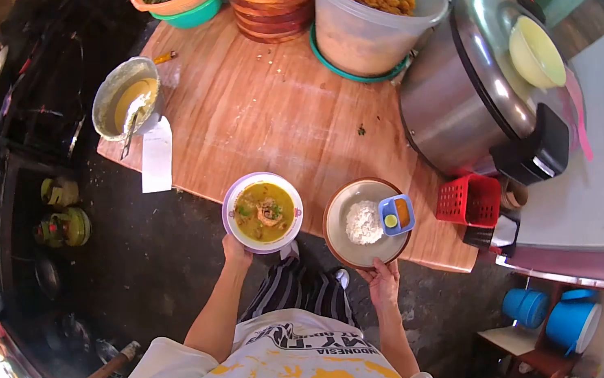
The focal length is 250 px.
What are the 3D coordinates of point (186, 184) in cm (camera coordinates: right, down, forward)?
(-29.1, -0.8, 58.8)

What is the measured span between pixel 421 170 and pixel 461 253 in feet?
0.869

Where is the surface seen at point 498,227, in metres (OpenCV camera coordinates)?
(0.482, 0.105, 0.473)

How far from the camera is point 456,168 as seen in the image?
50.8 cm

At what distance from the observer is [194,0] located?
475 millimetres

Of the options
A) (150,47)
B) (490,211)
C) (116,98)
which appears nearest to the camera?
(490,211)

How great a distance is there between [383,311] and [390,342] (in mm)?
74

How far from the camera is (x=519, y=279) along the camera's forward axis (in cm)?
133.0

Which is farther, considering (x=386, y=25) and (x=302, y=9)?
(x=302, y=9)

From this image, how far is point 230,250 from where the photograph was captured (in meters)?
0.505

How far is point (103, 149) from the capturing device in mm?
592

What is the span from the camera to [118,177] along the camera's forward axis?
139.1 cm

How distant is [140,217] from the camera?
1334mm

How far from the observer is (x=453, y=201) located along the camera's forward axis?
0.509 m

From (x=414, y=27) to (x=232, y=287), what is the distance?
2.063 feet

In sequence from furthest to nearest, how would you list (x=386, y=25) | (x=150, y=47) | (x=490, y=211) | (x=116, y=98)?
(x=150, y=47) > (x=116, y=98) > (x=490, y=211) > (x=386, y=25)

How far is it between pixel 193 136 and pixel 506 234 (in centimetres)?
83.3

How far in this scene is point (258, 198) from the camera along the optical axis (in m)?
0.532

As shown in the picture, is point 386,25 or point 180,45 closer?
point 386,25

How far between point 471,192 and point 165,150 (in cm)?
82.9

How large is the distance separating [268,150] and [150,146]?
33.4cm

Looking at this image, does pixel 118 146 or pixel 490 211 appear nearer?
pixel 490 211

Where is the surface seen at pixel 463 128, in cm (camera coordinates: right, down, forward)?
(33.4, -12.0, 42.9)
